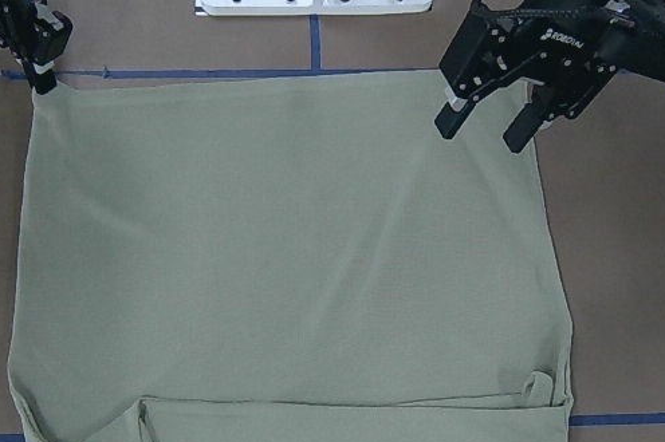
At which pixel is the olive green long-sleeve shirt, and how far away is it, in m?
(291, 390), 0.843 m
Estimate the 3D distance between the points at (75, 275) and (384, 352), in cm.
30.4
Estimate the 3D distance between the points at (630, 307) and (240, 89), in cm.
46.2
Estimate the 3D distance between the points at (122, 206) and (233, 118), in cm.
15.1
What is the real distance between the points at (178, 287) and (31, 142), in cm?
22.3
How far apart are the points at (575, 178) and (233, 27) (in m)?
0.408
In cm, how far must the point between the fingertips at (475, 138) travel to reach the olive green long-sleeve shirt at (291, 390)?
28.2
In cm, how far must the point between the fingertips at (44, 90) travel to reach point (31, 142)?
5.5
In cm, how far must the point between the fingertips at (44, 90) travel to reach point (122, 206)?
15.0
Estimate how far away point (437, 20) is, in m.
1.030
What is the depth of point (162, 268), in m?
0.888
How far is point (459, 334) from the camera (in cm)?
87.9
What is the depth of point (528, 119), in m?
0.738
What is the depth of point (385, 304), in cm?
88.1
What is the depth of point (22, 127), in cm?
94.9
